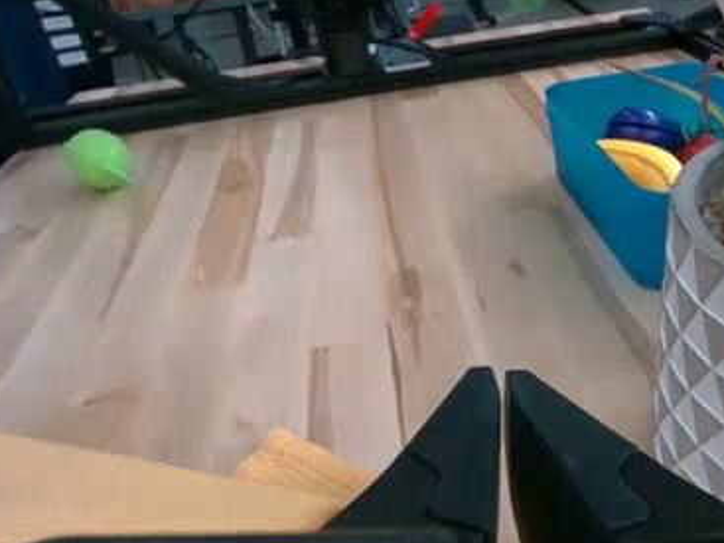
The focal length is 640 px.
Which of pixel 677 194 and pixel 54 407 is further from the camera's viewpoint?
pixel 54 407

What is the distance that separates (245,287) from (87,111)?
43.8cm

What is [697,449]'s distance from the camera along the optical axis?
0.20 m

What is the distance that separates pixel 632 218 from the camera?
0.33 meters

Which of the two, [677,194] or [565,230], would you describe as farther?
[565,230]

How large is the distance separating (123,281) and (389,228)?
185 mm

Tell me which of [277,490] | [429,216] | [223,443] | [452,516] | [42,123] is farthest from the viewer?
[42,123]

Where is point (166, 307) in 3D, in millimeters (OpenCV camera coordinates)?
(-121, 23, 428)

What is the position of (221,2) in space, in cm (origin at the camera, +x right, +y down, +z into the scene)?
(-35.2, -69.0, 173.1)

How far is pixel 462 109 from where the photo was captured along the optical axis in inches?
25.37

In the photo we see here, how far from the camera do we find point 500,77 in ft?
2.33

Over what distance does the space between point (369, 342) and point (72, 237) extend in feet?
0.97

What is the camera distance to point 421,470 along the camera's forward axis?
69mm

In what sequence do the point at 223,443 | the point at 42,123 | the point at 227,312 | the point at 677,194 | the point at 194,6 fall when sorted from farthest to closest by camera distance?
the point at 194,6, the point at 42,123, the point at 227,312, the point at 223,443, the point at 677,194

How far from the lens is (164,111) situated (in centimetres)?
72.9

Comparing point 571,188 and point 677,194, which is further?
point 571,188

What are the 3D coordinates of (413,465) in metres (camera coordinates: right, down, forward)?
(0.006, 0.022, 0.071)

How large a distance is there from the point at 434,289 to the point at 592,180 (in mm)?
120

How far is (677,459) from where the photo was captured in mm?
216

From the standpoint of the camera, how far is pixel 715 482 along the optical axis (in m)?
0.20

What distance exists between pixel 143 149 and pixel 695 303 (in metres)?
0.61

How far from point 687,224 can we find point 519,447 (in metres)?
0.13

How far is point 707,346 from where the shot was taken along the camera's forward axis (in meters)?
0.18
